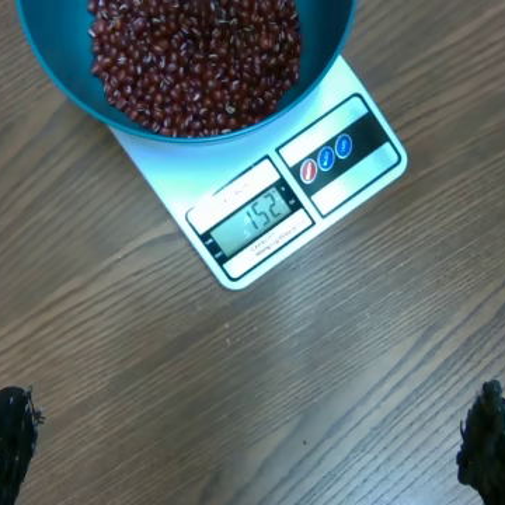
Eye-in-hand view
What is the bowl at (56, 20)'s position relative to the fingertips, in the tool frame? Report lengths in centimeters.
=> left 10.9, then up 7.8, then forward 20.6
By how much should the gripper move forward to bring its tips level with the white scale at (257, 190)? Report lengths in centimeters.
=> 21.8
Check whether the end effector's approach axis comes within 1 centimetre of the white scale.
=> no
